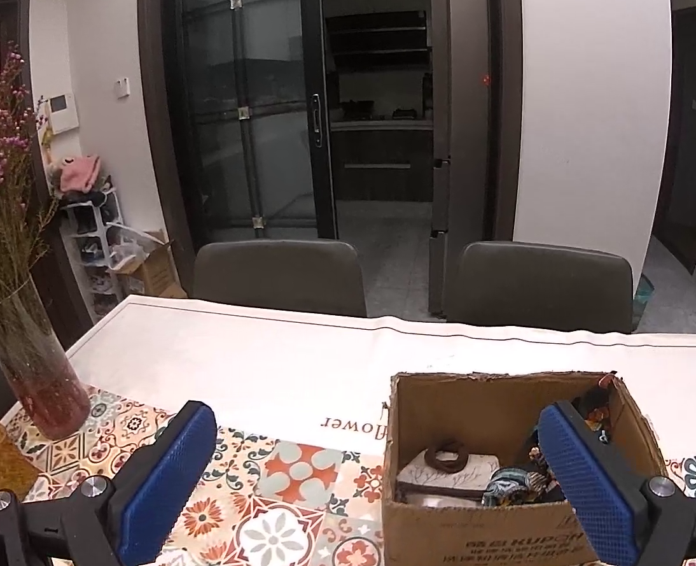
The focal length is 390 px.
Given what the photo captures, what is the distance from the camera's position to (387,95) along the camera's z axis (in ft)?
10.98

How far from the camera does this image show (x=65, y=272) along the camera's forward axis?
5.638ft

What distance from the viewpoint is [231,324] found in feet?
2.42

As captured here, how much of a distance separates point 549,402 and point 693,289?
2.72 meters

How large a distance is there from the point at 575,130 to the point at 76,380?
1.55m

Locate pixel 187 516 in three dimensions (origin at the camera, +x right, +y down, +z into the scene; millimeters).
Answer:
(-197, 273, 378)

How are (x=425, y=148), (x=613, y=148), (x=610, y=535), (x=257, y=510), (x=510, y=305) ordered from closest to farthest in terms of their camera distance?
1. (x=610, y=535)
2. (x=257, y=510)
3. (x=510, y=305)
4. (x=613, y=148)
5. (x=425, y=148)

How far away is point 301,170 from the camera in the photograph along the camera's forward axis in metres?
1.62

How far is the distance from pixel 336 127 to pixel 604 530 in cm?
345.3

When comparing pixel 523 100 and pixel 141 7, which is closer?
pixel 523 100

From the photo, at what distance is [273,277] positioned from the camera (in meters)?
0.78

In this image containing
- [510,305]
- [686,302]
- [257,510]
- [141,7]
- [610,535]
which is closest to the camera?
[610,535]

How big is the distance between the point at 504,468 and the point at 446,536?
3.40 inches

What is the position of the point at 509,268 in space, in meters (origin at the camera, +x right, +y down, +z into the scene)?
(0.304, -0.028, 0.696)

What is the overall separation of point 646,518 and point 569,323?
0.71 m

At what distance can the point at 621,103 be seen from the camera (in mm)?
1024

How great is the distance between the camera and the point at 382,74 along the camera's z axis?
10.774 ft

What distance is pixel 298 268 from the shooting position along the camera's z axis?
30.37 inches

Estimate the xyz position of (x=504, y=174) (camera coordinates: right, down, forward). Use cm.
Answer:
(55.7, -39.5, 128.8)

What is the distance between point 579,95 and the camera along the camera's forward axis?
42.05 inches

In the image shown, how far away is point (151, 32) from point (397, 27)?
88.36 inches

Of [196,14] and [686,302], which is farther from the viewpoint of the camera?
[686,302]

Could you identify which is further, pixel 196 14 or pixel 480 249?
pixel 196 14
